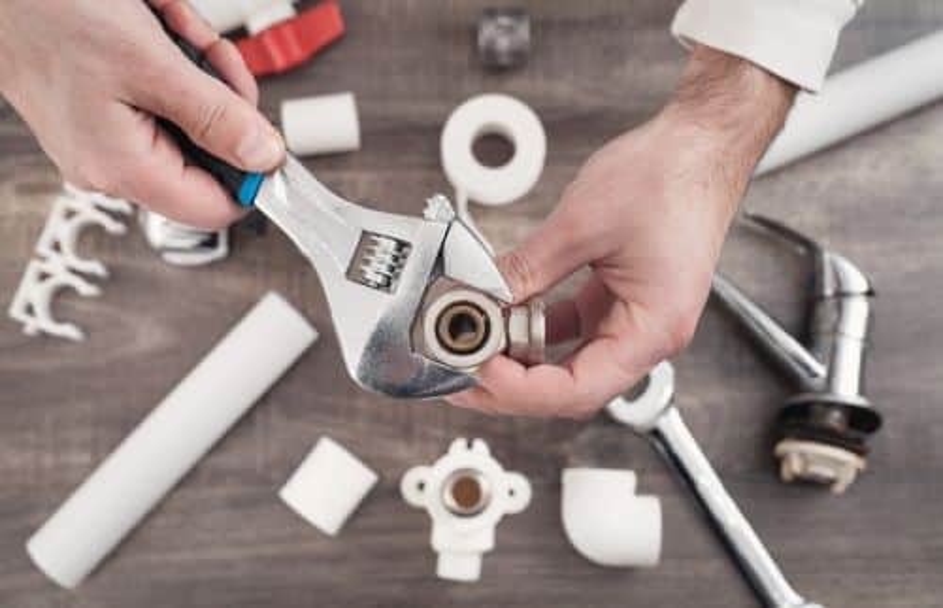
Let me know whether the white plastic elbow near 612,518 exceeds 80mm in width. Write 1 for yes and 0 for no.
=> 0
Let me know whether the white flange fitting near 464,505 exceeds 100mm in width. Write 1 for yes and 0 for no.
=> 0
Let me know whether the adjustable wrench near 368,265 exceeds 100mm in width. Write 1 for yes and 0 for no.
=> 0
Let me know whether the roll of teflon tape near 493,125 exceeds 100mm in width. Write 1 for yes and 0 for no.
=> 0
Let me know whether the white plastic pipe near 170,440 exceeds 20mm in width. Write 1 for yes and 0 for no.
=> 1
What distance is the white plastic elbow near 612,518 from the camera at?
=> Approximately 24.6in.
